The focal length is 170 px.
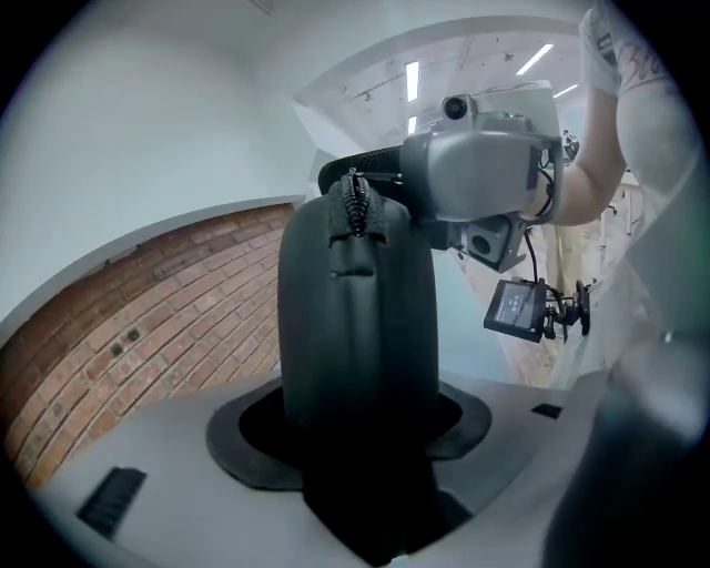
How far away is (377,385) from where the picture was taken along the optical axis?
0.153 feet

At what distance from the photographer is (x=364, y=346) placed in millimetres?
47

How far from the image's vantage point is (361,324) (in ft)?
0.16

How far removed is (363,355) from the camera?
47 mm

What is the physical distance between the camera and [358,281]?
0.163ft

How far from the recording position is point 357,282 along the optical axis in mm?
50

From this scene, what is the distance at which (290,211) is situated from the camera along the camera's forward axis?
1.07 metres
